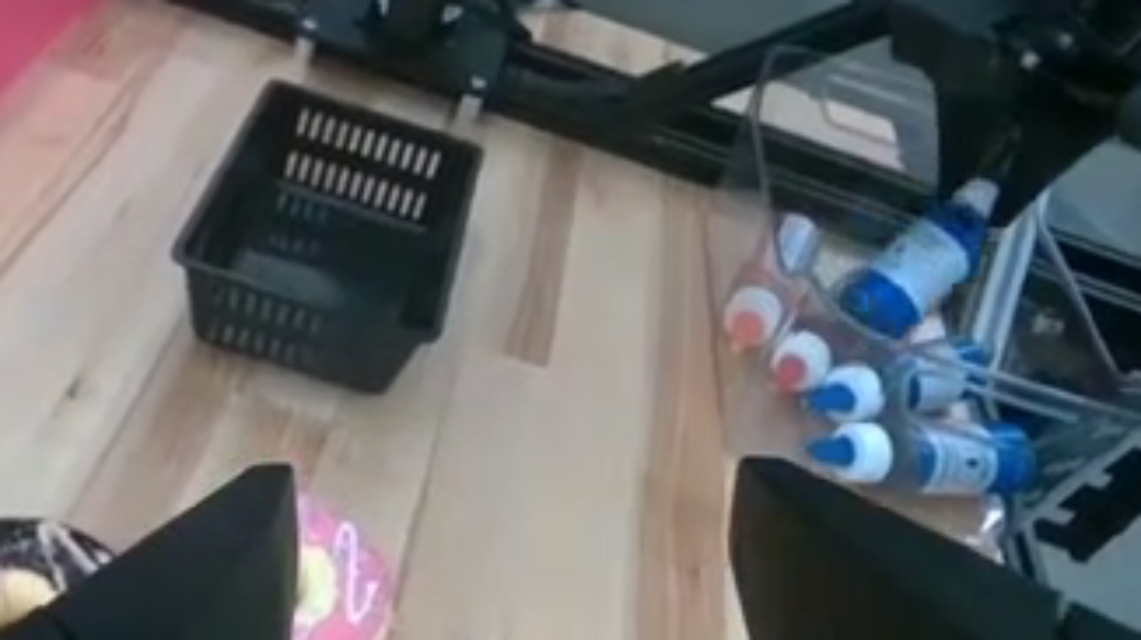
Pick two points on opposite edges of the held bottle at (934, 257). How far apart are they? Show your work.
True size ≈ 7.9 cm
Opposite edges: (858, 321), (990, 211)
Size in pixels = √((990 − 858)² + (321 − 211)²) = 172 px
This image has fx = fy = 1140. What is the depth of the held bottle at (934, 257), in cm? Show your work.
Distance = focal length × true size / size in pixels = 1140 × 7.9 / 172 = 52.4 cm
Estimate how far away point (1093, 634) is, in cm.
7.0
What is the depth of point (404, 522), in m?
0.457
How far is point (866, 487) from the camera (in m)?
0.536
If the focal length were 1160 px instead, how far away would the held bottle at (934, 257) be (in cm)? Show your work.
Distance = focal length × true size / size in pixels = 1160 × 7.9 / 172 = 53.3 cm
